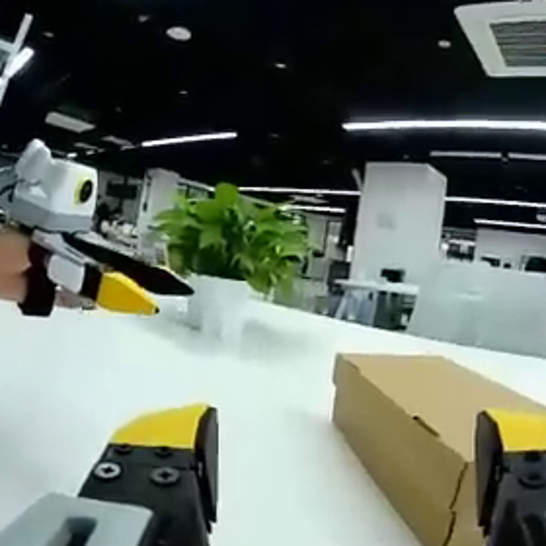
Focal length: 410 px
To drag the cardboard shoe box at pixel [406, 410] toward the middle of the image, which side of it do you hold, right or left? Left.
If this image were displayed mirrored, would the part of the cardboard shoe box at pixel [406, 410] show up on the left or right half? Left.
